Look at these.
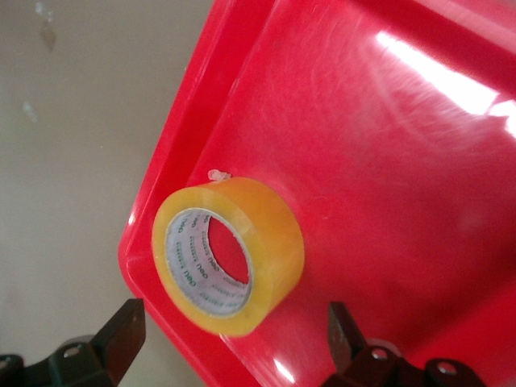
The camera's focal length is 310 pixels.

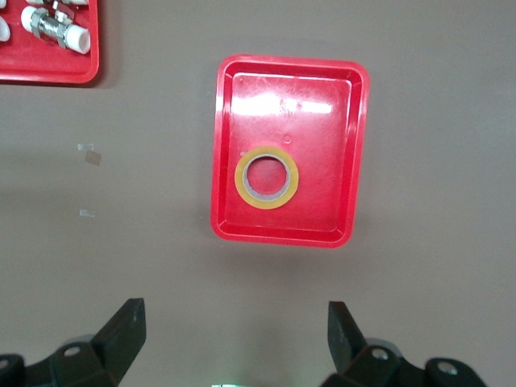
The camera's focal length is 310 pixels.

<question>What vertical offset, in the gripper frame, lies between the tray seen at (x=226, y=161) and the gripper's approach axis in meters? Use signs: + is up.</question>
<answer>0.072</answer>
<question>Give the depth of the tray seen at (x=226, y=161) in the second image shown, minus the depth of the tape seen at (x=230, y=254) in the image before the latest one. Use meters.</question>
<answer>0.310</answer>
